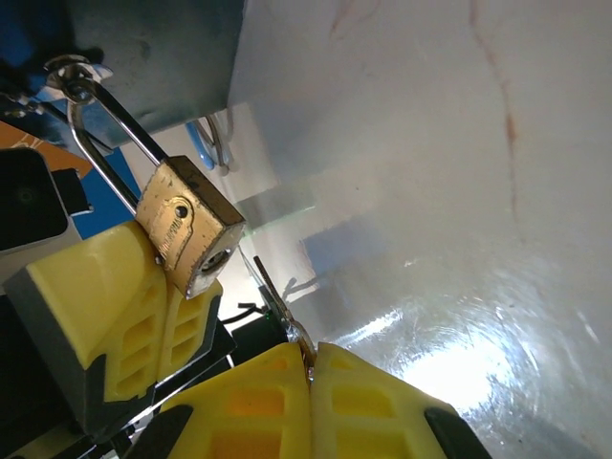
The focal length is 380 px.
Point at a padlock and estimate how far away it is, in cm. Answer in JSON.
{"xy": [194, 227], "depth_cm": 9.8}
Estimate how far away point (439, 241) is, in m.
0.071
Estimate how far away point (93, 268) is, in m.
0.102
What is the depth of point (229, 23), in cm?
12.5
